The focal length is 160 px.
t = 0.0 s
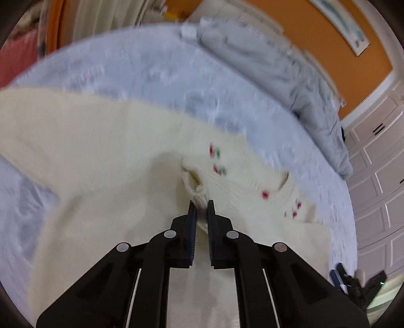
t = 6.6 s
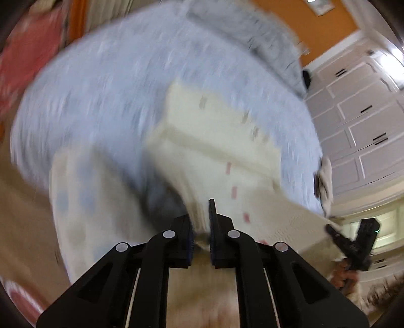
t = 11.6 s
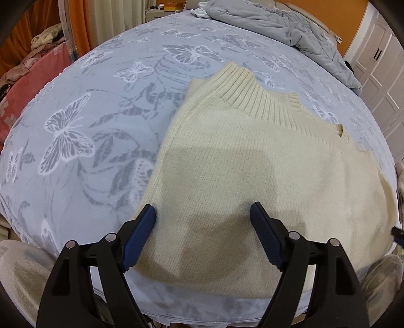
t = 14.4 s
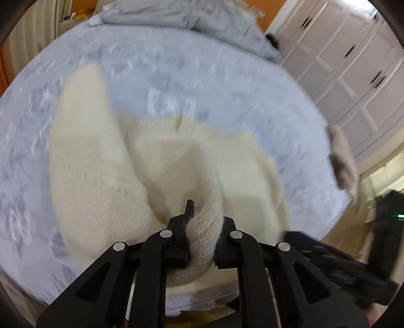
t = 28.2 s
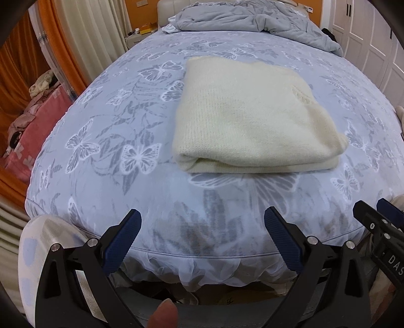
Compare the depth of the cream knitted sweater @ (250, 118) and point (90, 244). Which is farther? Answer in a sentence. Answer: Comparing the cream knitted sweater @ (250, 118) with point (90, 244), the object at greater depth is the cream knitted sweater @ (250, 118).
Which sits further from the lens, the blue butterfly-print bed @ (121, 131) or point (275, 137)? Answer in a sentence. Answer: Between point (275, 137) and the blue butterfly-print bed @ (121, 131), the one lying at greater depth is the blue butterfly-print bed @ (121, 131).
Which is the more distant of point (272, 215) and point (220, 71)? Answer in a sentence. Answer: Ranking point (272, 215) and point (220, 71) by depth, the farther comes out as point (220, 71).
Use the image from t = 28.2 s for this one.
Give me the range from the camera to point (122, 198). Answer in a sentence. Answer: Relative to the camera, point (122, 198) sits at a depth of 0.185 m.
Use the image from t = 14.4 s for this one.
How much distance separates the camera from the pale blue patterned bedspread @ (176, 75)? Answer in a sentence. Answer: The pale blue patterned bedspread @ (176, 75) is at a depth of 0.382 m.
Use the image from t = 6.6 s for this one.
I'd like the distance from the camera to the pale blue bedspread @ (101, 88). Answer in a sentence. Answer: The distance between the lens and the pale blue bedspread @ (101, 88) is 0.312 m.
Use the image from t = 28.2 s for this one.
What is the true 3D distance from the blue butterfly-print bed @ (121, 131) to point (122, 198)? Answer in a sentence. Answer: The segment joining the blue butterfly-print bed @ (121, 131) and point (122, 198) has a length of 0.131 m.
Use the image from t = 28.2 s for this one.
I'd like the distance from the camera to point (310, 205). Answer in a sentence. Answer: The camera is separated from point (310, 205) by 0.159 m.
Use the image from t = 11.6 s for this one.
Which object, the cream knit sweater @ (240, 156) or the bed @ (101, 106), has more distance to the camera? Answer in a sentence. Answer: Depth comparison of the cream knit sweater @ (240, 156) and the bed @ (101, 106): the farther is the bed.
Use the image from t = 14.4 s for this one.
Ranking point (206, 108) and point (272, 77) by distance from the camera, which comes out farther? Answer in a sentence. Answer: Between point (272, 77) and point (206, 108), the one that lies farther from the camera is point (272, 77).
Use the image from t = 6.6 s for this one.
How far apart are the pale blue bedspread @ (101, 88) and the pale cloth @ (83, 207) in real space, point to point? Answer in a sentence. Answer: The pale blue bedspread @ (101, 88) and the pale cloth @ (83, 207) sit about 0.296 m from each other.
